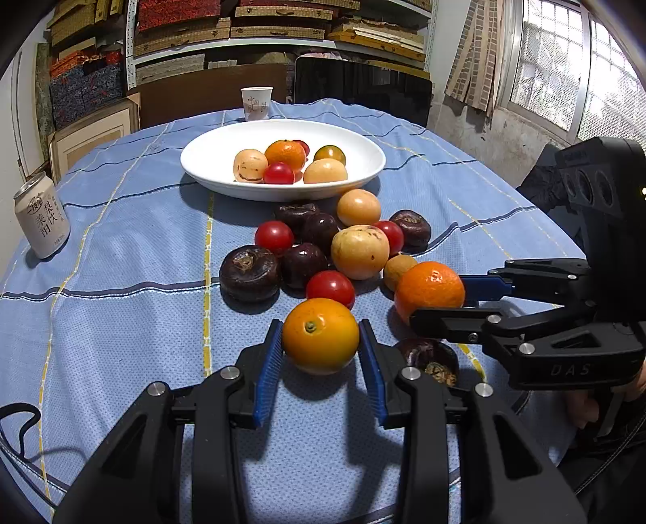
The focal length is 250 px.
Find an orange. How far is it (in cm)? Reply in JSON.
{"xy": [319, 330], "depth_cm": 9.9}
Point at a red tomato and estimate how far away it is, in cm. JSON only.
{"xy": [326, 284], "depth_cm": 14.2}
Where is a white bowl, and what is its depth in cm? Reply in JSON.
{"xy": [207, 159], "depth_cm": 27.8}
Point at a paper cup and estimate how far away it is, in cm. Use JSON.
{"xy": [256, 99], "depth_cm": 43.5}
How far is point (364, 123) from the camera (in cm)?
53.6
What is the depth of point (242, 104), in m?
1.090
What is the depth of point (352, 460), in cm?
9.4
